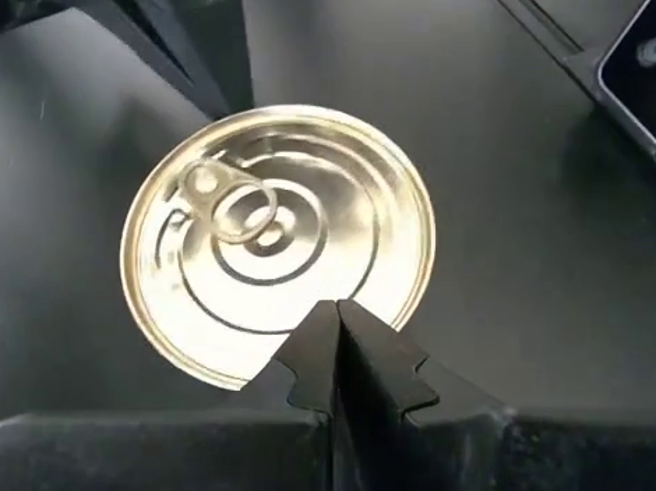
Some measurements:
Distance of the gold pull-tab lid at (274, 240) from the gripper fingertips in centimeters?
3
